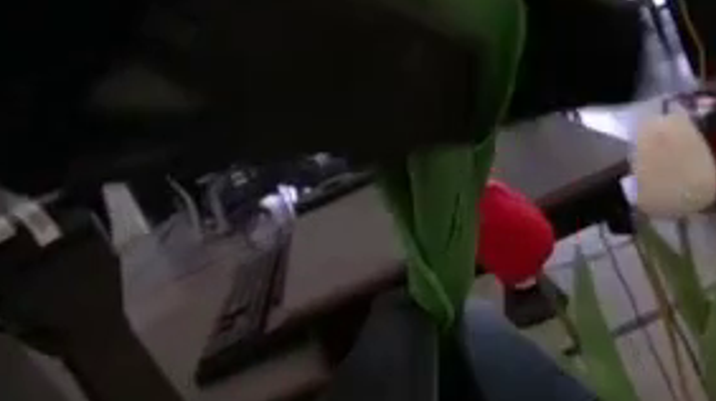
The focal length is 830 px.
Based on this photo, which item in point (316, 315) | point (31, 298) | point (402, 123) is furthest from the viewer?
point (316, 315)

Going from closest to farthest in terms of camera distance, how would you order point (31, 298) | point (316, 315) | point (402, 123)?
1. point (402, 123)
2. point (31, 298)
3. point (316, 315)

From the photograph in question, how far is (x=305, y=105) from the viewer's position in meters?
0.09

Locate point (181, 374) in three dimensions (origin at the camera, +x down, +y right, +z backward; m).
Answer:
(0.238, -0.242, -1.132)

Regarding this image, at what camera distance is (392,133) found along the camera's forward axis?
0.09m

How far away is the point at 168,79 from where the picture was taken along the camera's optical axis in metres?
0.11

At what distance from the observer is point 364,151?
0.09 meters

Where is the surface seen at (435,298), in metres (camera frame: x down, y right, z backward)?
(0.012, 0.009, -0.101)

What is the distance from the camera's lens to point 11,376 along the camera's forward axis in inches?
59.50

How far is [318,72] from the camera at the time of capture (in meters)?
0.09

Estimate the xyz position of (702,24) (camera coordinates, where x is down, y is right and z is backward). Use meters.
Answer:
(-0.957, 1.861, -4.422)

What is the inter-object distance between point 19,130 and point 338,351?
86.8cm

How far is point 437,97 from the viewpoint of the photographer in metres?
0.09

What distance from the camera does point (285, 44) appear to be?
0.298ft

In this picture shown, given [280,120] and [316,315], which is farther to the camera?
[316,315]

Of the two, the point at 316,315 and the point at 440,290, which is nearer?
the point at 440,290

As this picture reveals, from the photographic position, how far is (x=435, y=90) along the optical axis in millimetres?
87

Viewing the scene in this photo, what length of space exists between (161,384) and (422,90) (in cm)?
41.7

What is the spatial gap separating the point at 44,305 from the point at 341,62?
0.41 m

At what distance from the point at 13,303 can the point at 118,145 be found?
0.38 metres

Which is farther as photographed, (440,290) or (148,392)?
(148,392)
